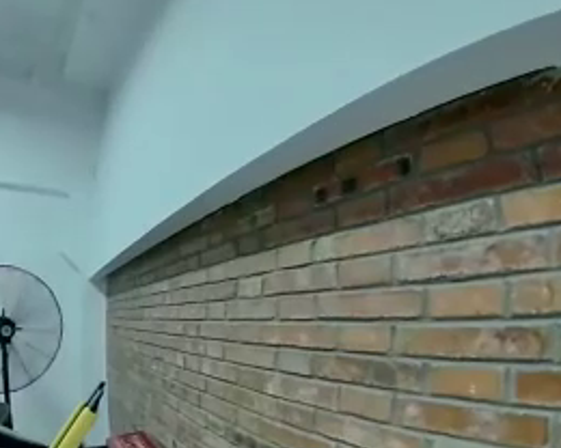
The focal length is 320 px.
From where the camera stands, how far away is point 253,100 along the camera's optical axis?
0.666m

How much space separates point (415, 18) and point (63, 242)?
260.3 cm

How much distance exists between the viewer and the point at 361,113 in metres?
0.476

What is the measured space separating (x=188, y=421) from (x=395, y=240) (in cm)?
92.5

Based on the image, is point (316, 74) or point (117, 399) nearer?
point (316, 74)

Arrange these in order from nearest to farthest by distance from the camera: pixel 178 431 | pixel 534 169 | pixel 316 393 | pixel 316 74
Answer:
pixel 534 169 < pixel 316 74 < pixel 316 393 < pixel 178 431

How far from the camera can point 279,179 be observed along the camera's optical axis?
0.788m

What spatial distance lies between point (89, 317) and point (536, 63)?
265.1 centimetres

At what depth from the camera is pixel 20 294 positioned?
1652 mm

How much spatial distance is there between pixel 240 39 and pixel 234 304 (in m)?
0.678

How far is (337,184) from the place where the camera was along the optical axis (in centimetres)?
63.9

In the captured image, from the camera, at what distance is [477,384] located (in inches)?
14.08

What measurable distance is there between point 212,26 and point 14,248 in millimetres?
2141

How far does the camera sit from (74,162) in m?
2.411

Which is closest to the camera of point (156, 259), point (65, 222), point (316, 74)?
point (316, 74)

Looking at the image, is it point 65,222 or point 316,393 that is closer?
point 316,393

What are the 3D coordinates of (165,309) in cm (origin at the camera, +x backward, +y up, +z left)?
(-124.6, -33.3, 46.9)

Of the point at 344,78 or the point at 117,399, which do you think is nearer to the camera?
the point at 344,78

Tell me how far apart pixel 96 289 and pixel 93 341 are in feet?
1.255

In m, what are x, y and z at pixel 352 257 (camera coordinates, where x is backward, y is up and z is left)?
(-0.574, -0.059, -0.130)

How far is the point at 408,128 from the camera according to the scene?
53.2 cm

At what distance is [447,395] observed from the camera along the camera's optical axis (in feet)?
1.261

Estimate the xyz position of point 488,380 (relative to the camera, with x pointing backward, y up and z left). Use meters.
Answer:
(-0.348, -0.198, -0.275)
